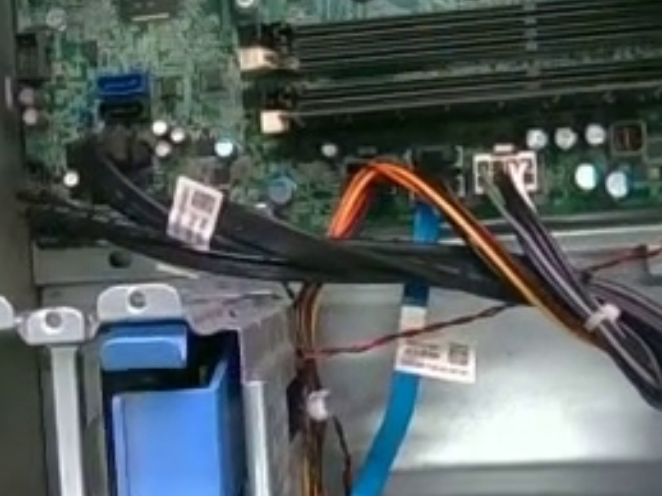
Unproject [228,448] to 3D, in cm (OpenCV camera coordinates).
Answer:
(-2.2, 4.2, 21.0)

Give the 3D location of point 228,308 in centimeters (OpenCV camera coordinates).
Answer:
(-2.3, 1.3, 22.6)

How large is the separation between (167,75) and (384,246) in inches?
4.21

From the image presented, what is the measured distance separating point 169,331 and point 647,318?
141 mm

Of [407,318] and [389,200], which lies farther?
[389,200]

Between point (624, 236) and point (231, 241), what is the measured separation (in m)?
0.137

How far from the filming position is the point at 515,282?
282 millimetres

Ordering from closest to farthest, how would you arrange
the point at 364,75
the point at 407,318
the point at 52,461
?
the point at 407,318
the point at 364,75
the point at 52,461

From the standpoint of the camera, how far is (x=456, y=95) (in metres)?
0.324

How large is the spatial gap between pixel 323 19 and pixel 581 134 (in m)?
0.091

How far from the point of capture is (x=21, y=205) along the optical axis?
0.335 m

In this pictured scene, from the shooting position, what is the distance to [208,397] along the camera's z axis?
20.2 centimetres

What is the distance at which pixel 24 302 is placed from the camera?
340 mm

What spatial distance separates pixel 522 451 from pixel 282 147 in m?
0.133

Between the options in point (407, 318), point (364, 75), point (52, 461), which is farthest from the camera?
point (52, 461)

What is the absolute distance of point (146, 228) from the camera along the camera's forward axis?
0.285 metres

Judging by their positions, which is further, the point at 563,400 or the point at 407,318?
the point at 563,400

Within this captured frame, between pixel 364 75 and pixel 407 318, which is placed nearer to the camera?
pixel 407 318

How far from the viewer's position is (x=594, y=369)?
352 mm

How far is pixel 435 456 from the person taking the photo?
35.7cm

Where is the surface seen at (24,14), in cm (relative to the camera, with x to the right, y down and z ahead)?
(-10.7, -8.1, 34.7)

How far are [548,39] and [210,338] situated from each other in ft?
0.543

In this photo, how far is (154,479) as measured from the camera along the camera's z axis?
0.202m
